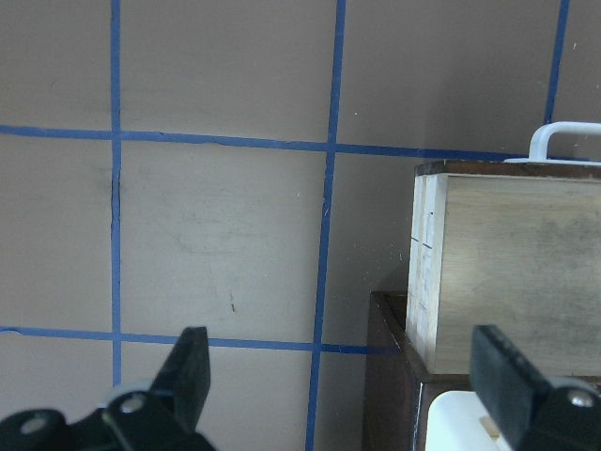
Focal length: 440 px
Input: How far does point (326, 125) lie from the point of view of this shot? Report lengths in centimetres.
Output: Looks like 49.0 centimetres.
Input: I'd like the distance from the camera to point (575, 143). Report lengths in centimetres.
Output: It's about 49.7 centimetres away.
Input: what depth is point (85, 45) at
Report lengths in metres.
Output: Maybe 0.474 metres.
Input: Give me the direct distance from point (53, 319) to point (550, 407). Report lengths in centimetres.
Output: The distance is about 55.8 centimetres.
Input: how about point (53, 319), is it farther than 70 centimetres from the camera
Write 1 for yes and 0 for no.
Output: 0
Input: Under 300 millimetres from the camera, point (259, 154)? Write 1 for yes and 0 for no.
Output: 0
